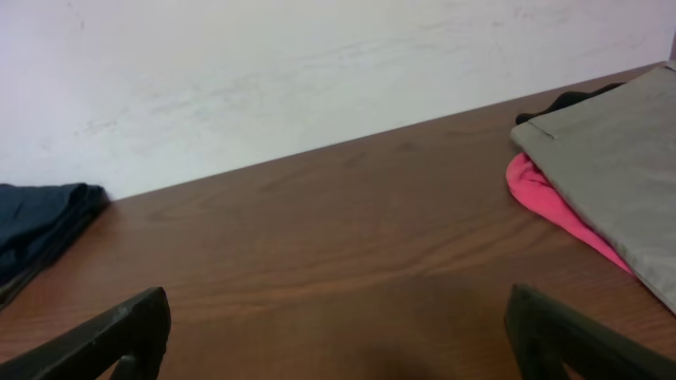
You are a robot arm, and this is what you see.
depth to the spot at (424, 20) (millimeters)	500
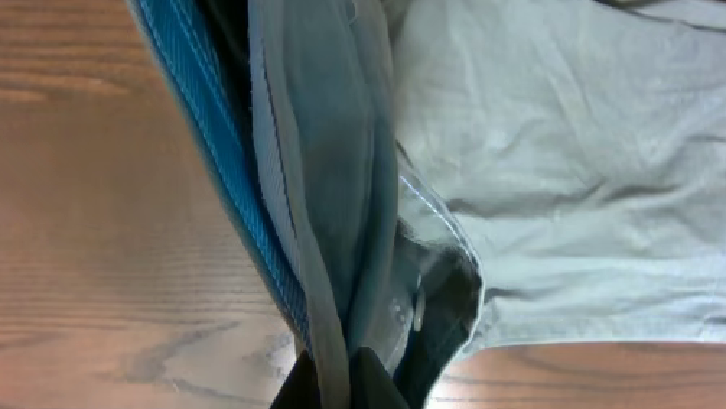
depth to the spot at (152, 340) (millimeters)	364
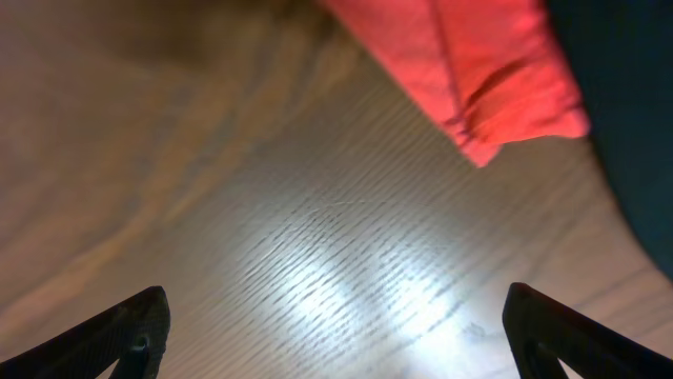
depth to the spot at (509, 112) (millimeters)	177
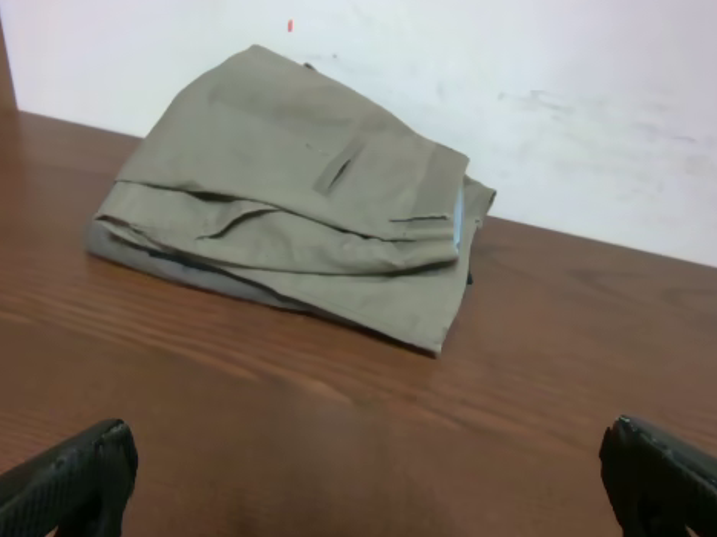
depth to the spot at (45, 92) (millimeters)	619
